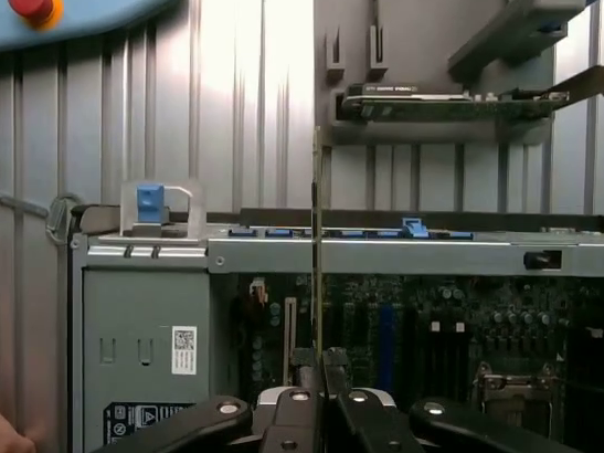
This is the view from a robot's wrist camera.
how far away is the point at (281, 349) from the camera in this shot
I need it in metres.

0.375 m

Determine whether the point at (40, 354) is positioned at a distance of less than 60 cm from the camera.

yes

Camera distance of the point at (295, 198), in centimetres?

38.8 cm

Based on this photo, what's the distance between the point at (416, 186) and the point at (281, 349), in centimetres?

18.8 cm

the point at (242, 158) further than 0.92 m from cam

no

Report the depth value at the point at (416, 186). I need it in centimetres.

39.3 cm

